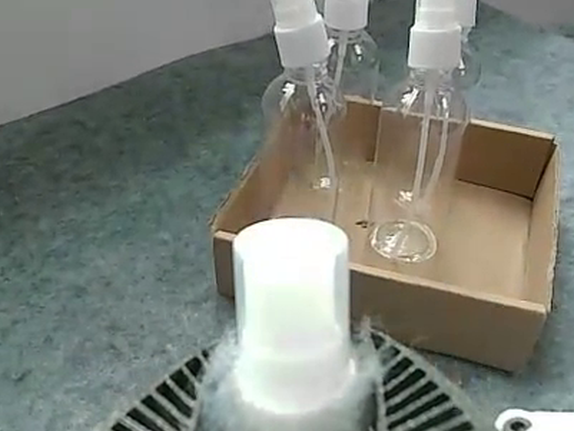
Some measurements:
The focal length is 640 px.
Question: The surface at (x=434, y=109): more than 20 cm from the lens or not?
(A) No (B) Yes
Answer: (B) Yes

Question: How far is the surface at (x=226, y=136) from me, looking through this camera?
(A) 44.5 cm (B) 16.0 cm (C) 26.7 cm
Answer: (A) 44.5 cm

Question: Which is the closer of the two, the surface at (x=417, y=163) or the surface at (x=248, y=99)?
(A) the surface at (x=417, y=163) (B) the surface at (x=248, y=99)
Answer: (A) the surface at (x=417, y=163)

